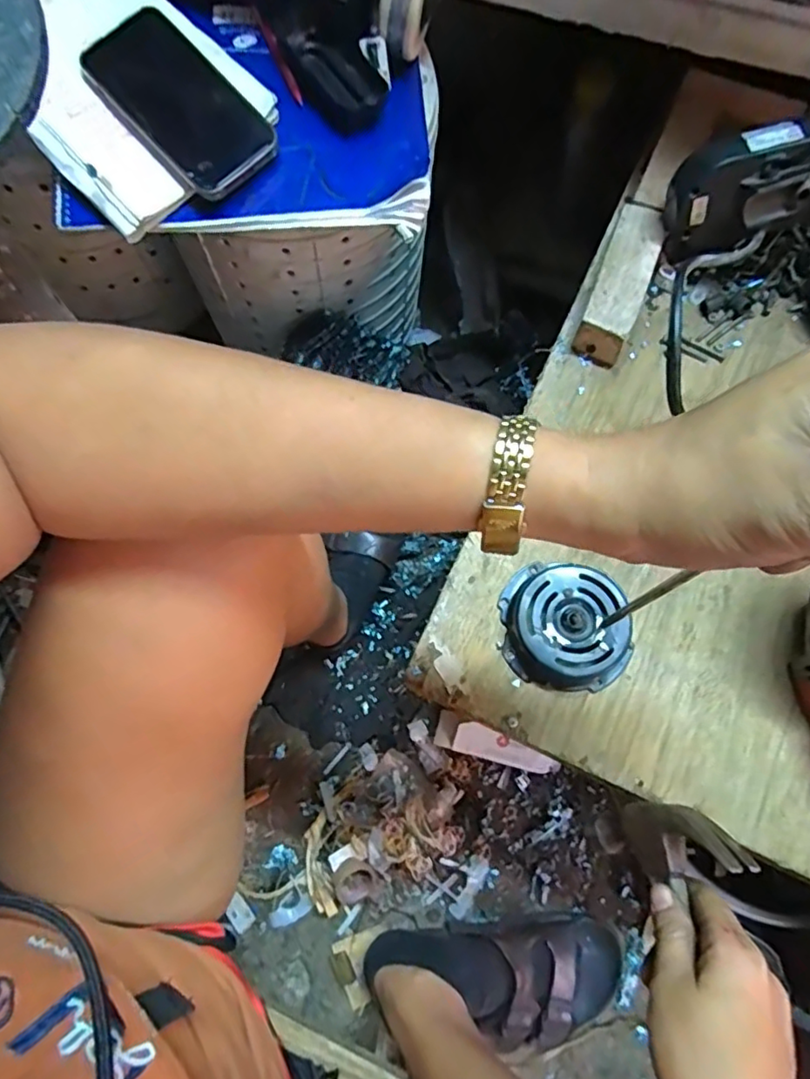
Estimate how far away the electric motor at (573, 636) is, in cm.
40.1
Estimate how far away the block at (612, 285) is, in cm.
47.2
